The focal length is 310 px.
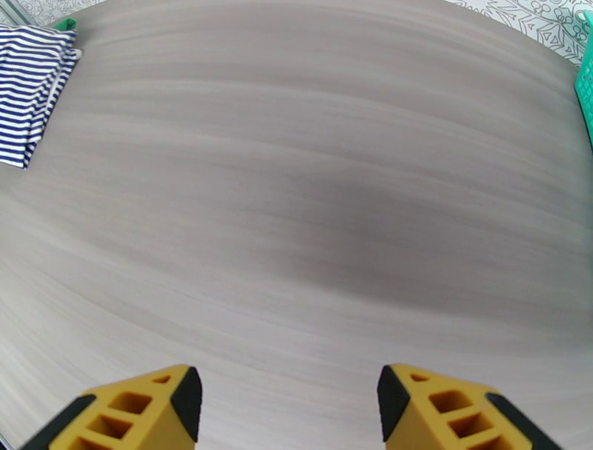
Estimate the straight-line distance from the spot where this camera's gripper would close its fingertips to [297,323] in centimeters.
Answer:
10.2

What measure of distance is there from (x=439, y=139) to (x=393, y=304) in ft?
0.412

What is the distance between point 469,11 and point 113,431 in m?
0.434

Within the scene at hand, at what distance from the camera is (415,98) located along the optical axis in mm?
219

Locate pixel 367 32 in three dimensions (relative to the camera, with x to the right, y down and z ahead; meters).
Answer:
(0.066, -0.180, 0.238)

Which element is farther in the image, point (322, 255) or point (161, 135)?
point (161, 135)

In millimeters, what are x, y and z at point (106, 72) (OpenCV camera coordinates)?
(-212, -175, 265)

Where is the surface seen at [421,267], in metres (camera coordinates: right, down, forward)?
(0.082, 0.026, 0.191)

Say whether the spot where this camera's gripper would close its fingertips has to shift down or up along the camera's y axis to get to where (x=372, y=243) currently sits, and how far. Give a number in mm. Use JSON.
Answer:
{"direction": "up", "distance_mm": 39}

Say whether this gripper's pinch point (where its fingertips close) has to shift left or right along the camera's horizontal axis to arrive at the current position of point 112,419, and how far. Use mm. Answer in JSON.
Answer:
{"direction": "left", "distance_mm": 47}

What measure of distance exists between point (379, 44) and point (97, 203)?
0.284 m

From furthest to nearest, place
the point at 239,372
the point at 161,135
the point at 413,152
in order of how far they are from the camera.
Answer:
the point at 161,135
the point at 413,152
the point at 239,372

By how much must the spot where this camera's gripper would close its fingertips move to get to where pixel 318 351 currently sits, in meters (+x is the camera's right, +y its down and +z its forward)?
(0.012, 0.029, 0.096)

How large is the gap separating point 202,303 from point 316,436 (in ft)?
0.393

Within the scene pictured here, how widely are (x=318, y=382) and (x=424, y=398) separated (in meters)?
0.130

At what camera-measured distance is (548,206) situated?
0.188m

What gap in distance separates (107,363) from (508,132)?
38.0 centimetres

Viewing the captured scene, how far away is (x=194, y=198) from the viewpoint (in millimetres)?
217

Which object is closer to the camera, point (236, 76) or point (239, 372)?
point (239, 372)

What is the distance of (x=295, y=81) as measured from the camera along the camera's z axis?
0.758 feet

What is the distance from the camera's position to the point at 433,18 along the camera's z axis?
0.240 meters

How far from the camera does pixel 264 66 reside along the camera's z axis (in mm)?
238

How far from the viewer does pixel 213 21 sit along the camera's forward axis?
261 mm

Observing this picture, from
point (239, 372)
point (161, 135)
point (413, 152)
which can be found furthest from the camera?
point (161, 135)

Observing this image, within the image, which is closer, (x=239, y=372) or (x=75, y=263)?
(x=239, y=372)

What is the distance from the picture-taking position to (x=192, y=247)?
0.685ft

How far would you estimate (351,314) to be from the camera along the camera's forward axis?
189mm
